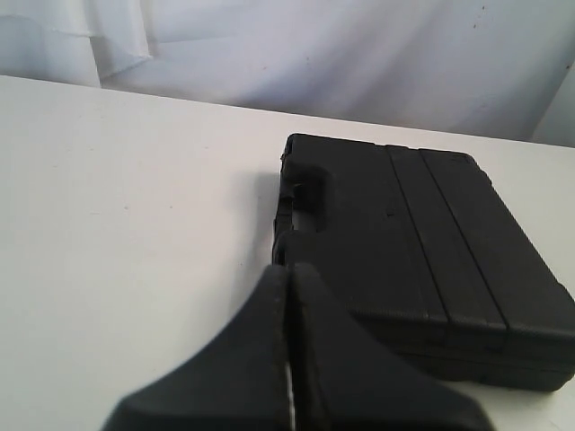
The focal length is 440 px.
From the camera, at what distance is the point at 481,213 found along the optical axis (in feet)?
1.271

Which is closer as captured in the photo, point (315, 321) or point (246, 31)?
point (315, 321)

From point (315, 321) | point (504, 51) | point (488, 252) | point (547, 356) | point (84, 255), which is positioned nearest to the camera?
point (315, 321)

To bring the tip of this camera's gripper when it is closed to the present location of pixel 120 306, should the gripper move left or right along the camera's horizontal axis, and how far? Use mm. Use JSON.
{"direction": "left", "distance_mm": 127}

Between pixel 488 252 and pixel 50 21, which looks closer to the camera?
pixel 488 252

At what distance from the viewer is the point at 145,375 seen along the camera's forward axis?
0.294 m

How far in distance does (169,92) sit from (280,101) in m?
0.187

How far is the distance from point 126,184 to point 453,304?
0.346 metres

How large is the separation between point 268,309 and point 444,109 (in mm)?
754

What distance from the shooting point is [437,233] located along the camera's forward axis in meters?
0.354

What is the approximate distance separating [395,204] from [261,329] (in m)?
0.317

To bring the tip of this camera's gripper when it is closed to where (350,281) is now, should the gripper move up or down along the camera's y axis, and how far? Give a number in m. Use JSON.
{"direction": "down", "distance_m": 0.025}

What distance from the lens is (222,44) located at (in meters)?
0.697

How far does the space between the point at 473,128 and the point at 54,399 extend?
2.444 feet

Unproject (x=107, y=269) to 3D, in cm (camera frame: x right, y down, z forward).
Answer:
(-14.8, 6.2, 37.0)

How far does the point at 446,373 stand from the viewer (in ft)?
0.988

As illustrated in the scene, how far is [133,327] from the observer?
325mm

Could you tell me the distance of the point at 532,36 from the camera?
2.312ft

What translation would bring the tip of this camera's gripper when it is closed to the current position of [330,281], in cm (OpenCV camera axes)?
(2.7, 2.4, 16.8)

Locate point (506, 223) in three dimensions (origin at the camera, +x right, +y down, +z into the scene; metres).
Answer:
(0.187, 0.024, 0.378)

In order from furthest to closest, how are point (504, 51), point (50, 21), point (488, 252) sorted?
point (504, 51) > point (50, 21) > point (488, 252)

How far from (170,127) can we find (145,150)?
2.83 inches

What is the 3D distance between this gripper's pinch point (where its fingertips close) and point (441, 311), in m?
0.191

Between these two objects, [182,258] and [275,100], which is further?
[275,100]

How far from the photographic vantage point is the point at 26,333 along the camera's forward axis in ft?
1.023

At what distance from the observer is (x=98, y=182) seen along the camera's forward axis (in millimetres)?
473

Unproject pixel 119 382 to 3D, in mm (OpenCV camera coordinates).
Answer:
(-107, 121, 289)
